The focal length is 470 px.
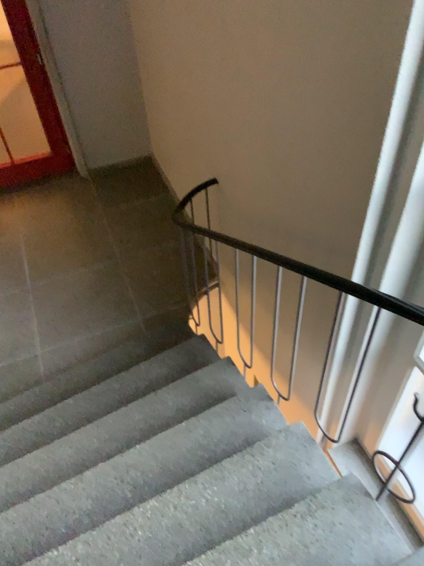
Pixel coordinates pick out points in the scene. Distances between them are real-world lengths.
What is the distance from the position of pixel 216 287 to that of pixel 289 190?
2.29 ft

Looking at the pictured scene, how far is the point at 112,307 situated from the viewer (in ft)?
11.6

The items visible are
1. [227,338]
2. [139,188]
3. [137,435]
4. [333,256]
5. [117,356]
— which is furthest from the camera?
[139,188]

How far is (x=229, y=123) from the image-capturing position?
249cm

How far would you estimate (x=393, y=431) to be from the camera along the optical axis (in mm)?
2561

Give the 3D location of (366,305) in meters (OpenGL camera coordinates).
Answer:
(0.62, -0.11, -1.88)

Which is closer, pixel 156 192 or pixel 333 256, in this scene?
pixel 333 256

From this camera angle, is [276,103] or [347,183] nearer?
[347,183]

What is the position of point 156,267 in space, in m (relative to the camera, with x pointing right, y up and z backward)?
(-0.44, 0.08, -3.79)

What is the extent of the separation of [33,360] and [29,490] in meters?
1.21

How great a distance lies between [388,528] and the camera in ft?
5.15

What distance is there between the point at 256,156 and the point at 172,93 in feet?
4.93

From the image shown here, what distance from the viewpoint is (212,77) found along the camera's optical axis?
2537 millimetres

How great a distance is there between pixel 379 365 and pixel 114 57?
343 cm

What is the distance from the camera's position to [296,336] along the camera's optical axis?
7.99 ft

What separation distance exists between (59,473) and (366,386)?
59.0 inches

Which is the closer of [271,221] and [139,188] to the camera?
[271,221]

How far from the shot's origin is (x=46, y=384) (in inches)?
118

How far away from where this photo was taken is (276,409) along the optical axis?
2.19 metres

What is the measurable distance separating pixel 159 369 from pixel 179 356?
158 millimetres

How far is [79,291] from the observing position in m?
3.67

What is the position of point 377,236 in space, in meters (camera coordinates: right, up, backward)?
(0.57, 0.14, -1.62)

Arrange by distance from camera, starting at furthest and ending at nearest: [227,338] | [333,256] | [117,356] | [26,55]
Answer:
[26,55], [117,356], [227,338], [333,256]
